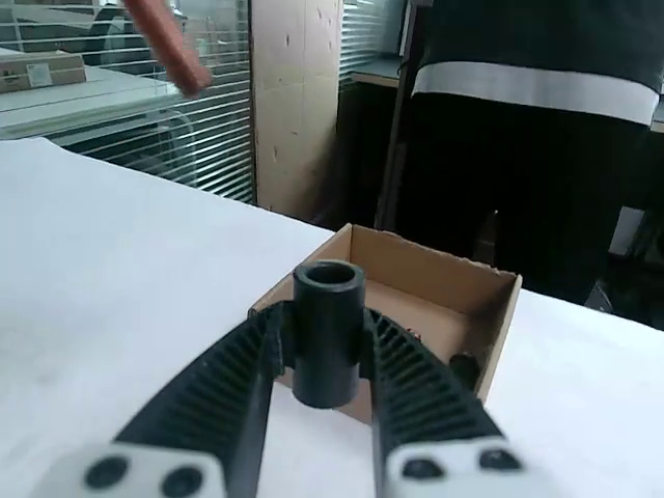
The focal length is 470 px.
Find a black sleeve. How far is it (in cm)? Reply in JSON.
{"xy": [328, 332], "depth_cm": 12.5}
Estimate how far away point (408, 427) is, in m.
0.09
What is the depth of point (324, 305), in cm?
12.2
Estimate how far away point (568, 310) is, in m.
0.43
